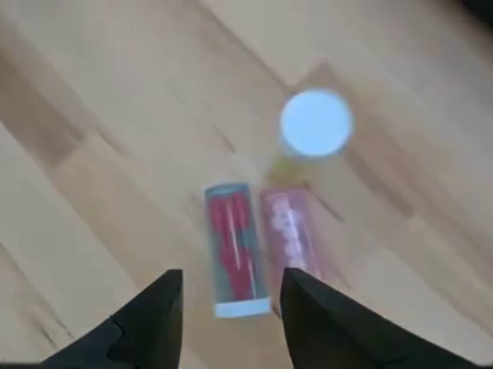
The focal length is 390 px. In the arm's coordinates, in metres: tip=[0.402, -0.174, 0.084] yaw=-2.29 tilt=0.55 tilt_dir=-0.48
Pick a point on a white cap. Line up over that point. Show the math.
White cap: pixel (317, 116)
Where the gripper would land: (240, 286)
Error right in the picture ≈ 0.031 m
Error up in the picture ≈ 0.062 m
Picture right, in the arm's axes = (cos(yaw), sin(yaw)) = (cos(-2.29), sin(-2.29)) = (-0.659, -0.752)
Picture up, in the arm's axes = (-sin(yaw), cos(yaw)) = (0.752, -0.659)
Move = error right × picture right + error up × picture up = 0.031 × (-0.659, -0.752) + 0.062 × (0.752, -0.659) = (0.026, -0.064) m
Goal = tip + move = (0.402, -0.174) + (0.026, -0.064) = (0.428, -0.238) m
Length of the move = √(0.026² + (-0.064)²) = 0.069 m
Lined up before the move (within 0.02 m)? 0.069 ≥ 0.02, so no
